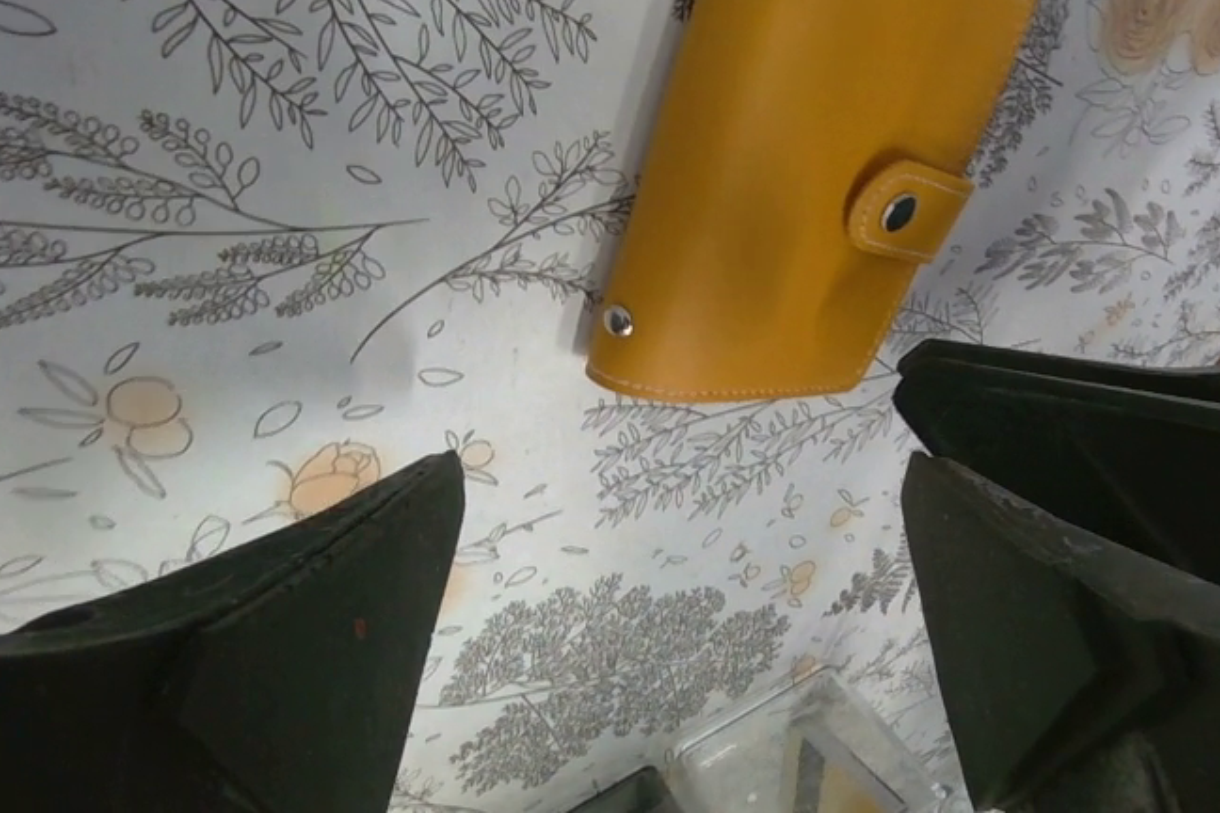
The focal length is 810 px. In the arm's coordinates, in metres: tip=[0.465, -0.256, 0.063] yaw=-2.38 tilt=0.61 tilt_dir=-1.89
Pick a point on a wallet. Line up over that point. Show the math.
Wallet: pixel (857, 21)
Going straight down, the gripper lands at: (607, 384)
Offset right in the image ≈ 0.052 m
Offset up in the image ≈ 0.069 m
Image right, in the arm's axes = (cos(yaw), sin(yaw)) = (cos(-2.38), sin(-2.38)) = (-0.724, -0.690)
Image up, in the arm's axes = (-sin(yaw), cos(yaw)) = (0.690, -0.724)
Move = offset right * image right + offset up * image up = 0.052 * (-0.724, -0.690) + 0.069 * (0.690, -0.724) = (0.010, -0.086) m
Goal = tip + move = (0.465, -0.256) + (0.010, -0.086) = (0.475, -0.342) m
Distance to move = sqrt(0.010^2 + (-0.086)^2) = 0.087 m
Lined up before moving (within 0.02 m)? 0.087 >= 0.02, so no
